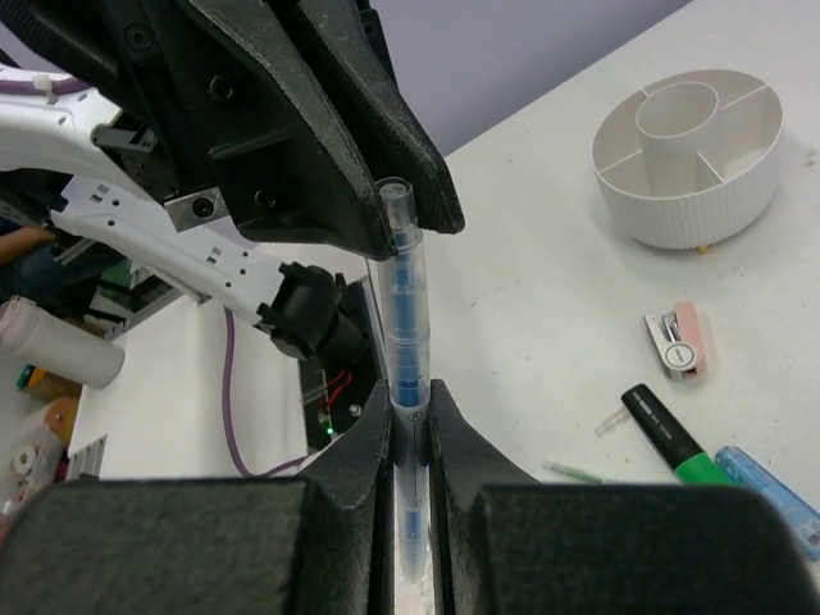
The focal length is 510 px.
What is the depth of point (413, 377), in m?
0.12
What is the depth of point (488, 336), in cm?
53.6
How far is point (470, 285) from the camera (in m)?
0.58
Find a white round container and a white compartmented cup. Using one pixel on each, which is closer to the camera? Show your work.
White round container: pixel (46, 342), depth ≈ 77.3 cm
White compartmented cup: pixel (684, 154), depth ≈ 40.7 cm
Compare the depths: 40.7 < 77.3
Answer: white compartmented cup
